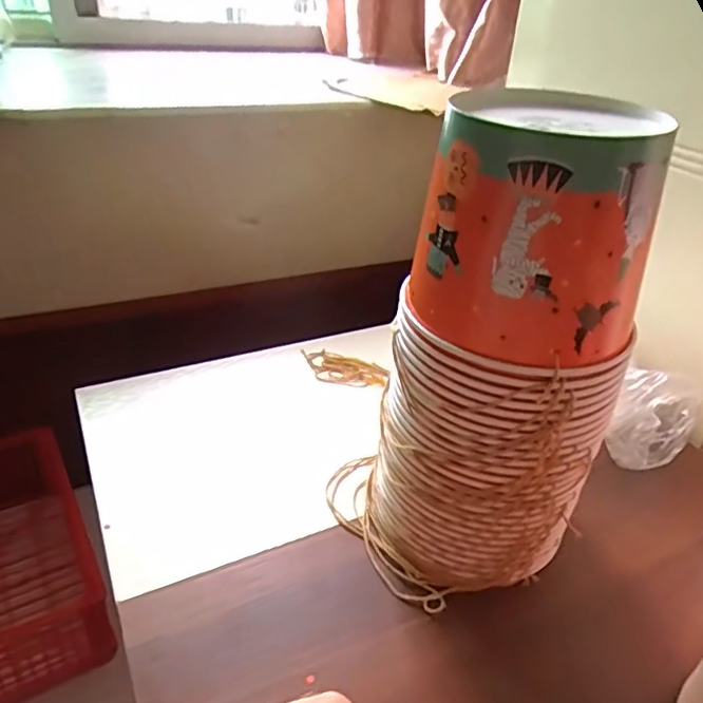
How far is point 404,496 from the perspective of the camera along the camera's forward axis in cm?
45.2

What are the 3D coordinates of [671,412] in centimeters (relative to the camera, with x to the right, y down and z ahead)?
(33.2, 6.3, 61.0)

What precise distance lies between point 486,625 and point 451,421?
0.17 metres

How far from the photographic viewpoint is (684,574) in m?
0.49

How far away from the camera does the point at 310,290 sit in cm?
101.2

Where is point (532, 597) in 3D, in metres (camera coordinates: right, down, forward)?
(0.140, 0.190, 0.455)

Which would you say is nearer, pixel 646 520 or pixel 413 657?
pixel 413 657

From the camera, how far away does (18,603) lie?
87.0 centimetres

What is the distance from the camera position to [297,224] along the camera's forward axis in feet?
3.94

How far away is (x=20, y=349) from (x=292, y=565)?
60.5 centimetres

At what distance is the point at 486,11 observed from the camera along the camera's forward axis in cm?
109.5

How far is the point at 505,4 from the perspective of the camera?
1086mm

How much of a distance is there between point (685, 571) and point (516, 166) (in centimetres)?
38.1

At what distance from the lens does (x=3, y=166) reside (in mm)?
821

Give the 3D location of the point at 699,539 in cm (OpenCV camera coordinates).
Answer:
(30.6, 16.6, 51.8)

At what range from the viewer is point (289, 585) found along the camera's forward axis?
0.45 metres

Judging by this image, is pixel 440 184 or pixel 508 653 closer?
pixel 440 184

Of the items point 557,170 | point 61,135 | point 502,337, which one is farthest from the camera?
point 61,135

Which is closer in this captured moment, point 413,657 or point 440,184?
point 440,184

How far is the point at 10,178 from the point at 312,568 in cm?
74.7

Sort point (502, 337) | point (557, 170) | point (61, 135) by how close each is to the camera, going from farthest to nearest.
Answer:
1. point (61, 135)
2. point (502, 337)
3. point (557, 170)

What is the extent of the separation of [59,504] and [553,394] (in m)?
0.87

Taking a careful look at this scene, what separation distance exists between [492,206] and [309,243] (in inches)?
37.60
